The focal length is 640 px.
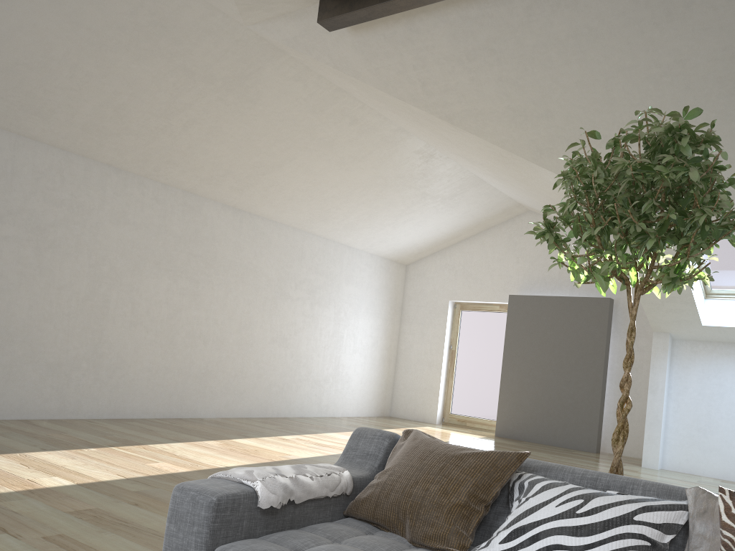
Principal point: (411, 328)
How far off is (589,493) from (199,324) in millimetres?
6989

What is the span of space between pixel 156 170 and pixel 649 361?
6.94 m

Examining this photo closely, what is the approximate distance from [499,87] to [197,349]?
16.3 feet

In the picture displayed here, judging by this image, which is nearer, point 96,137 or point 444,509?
point 444,509

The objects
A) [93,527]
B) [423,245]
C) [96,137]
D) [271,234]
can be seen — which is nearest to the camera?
[93,527]

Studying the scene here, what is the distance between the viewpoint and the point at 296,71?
241 inches

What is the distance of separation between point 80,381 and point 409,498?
5955mm

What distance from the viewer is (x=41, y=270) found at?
643 cm

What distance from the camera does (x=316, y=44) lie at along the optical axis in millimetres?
5379

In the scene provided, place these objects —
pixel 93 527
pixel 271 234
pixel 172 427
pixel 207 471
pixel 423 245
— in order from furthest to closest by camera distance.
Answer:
1. pixel 423 245
2. pixel 271 234
3. pixel 172 427
4. pixel 207 471
5. pixel 93 527

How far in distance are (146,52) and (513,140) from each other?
10.8ft

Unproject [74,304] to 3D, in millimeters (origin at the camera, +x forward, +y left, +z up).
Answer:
(6721, 3559, 251)

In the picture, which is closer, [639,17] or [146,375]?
[639,17]

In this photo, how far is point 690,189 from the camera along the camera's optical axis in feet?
7.17

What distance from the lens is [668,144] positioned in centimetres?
211

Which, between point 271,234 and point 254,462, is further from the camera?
point 271,234

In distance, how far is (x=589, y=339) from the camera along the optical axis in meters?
9.30

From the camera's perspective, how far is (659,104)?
15.8 ft

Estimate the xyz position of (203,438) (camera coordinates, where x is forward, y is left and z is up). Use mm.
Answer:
(6457, 2109, -1112)

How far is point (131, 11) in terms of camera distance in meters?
5.07

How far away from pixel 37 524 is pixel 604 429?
7825mm

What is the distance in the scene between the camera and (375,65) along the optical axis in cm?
540

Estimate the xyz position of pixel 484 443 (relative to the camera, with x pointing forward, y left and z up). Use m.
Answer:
(8.83, -1.01, -1.59)
